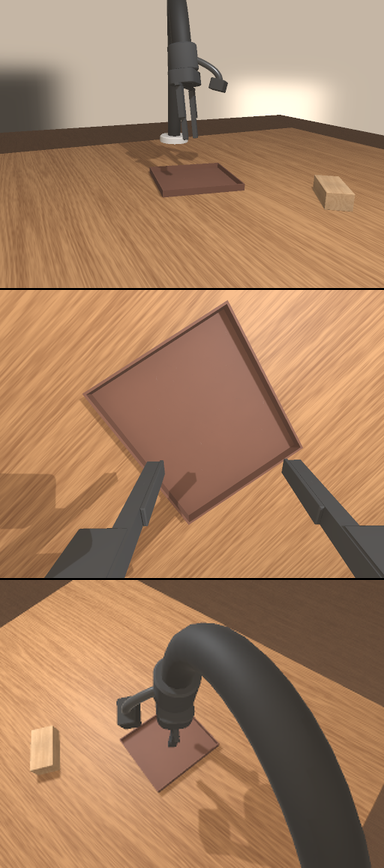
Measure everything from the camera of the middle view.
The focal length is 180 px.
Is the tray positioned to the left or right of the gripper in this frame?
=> left
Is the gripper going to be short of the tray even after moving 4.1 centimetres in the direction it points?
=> yes
